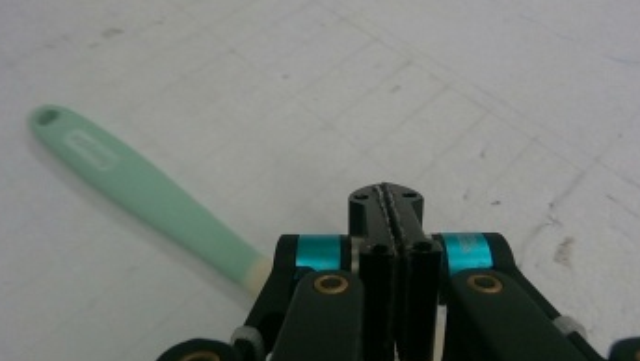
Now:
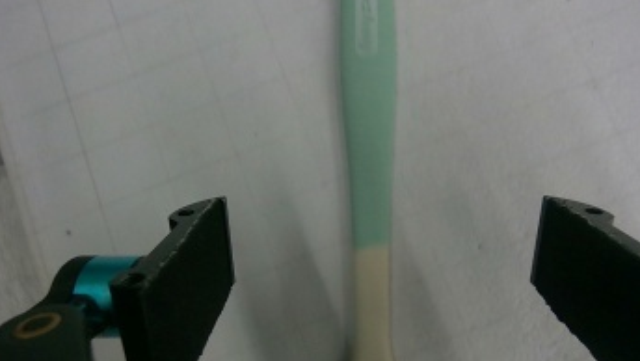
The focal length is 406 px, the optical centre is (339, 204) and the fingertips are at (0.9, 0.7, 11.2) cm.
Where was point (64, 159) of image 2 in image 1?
out of view
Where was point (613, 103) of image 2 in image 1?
[350, 134]
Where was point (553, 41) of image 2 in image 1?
[284, 108]
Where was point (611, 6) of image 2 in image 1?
[320, 73]
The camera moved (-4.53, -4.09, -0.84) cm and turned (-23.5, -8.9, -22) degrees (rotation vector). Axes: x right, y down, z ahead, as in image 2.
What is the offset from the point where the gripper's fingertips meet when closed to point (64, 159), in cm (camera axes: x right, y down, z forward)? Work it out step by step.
Same point in image 1: out of view, so can't triangulate
Depth ≈ 13.7 cm
Right of the camera = (x − centre x) × depth / focal length = (64 − 339) × 13.7 / 406 = -9.3 cm
Down from the camera = (y − centre y) × depth / focal length = (159 − 204) × 13.7 / 406 = -1.5 cm
Offset = (right, down, depth) − fingertips = (-9.3, -1.5, 13.7) − (0.9, 0.7, 11.2) = (-10.2, -2.2, 2.5) cm
Between the fingers? no
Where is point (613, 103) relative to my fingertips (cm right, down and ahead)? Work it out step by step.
Same point in image 1: (350, 134)
Lens distortion: small
With the camera's turn undone = (350, 134) rotated by (23.5, 8.9, 22) degrees = (488, -37)
Shift in y = -37 − 103 = -140 px
Pixels from centre = -37 − 204 = -241 px
Depth = (focal length × move down − pixels from centre × move ahead) / shift = (406 × (-4.09) − (-241) × (-0.84)) / (-140) = (-1660.54 − 202.44) / (-140) = -1862.98 / (-140) = 13.3 cm
Right of the camera = (x − centre x) × depth / focal length = (613 − 339) × 13.3 / 406 = 9.0 cm
Down from the camera = (y − centre y) × depth / focal length = (103 − 204) × 13.3 / 406 = -3.3 cm
Offset = (right, down, depth) − fingertips = (9.0, -3.3, 13.3) − (0.9, 0.7, 11.2) = (8.1, -4.0, 2.1) cm
Between the fingers? no
